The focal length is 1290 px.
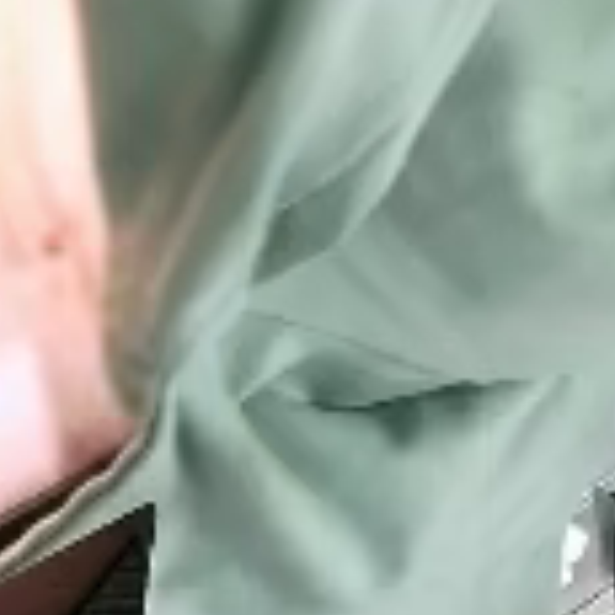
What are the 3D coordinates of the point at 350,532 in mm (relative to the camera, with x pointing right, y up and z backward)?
(9, -45, -255)

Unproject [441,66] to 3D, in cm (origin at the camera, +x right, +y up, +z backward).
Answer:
(1.7, 3.0, -16.3)

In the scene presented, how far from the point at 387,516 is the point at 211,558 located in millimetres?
36

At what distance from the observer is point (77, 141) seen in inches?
8.26

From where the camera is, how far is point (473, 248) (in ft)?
0.645

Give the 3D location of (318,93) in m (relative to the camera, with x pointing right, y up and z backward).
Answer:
(0.001, 0.025, -0.154)

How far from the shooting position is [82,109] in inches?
8.12

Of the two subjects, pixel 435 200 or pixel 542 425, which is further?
pixel 542 425

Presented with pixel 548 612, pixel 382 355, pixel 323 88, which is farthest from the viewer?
pixel 548 612

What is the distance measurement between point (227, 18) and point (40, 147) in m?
0.065

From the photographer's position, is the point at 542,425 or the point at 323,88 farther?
the point at 542,425

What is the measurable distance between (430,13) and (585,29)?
3.7 centimetres

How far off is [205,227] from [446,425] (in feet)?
0.320

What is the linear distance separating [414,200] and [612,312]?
4.0cm

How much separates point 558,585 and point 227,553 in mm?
108

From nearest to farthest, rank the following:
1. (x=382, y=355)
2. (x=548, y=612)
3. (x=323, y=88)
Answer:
(x=323, y=88)
(x=382, y=355)
(x=548, y=612)

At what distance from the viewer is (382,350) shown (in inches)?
8.52

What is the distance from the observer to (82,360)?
235mm

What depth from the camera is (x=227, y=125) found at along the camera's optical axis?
16.2 centimetres

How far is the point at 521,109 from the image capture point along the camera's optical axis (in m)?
0.183

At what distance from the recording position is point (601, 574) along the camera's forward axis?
360mm

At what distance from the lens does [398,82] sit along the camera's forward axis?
0.160m

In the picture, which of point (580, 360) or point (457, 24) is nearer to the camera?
point (457, 24)
